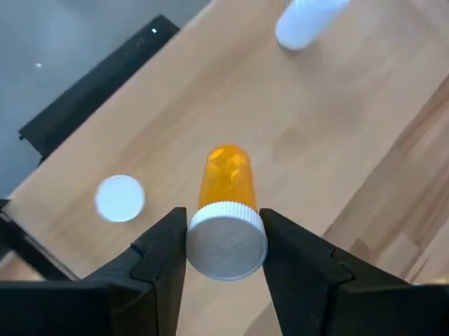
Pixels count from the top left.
i need the depth for the orange bottle at <225, 210>
(in inches) Leave out the unit.
=> 3.6
Between the surface at <180, 190> and the orange bottle at <225, 210>, how far is it, in inches? Leave out the unit.
=> 5.6
what depth is the surface at <405, 222> at
(in inches) Leave out the unit.
=> 17.2
From the camera's point of view, which is nearer: the surface at <245, 190> or the surface at <356, 280>?
=> surface at <356, 280>
Which one is more distant from the lens: the surface at <317, 147> or the surface at <422, 220>?
=> surface at <422, 220>
Estimate the distance from the camera to the surface at <180, 190>. (in inches) Leave out the unit.
=> 9.1
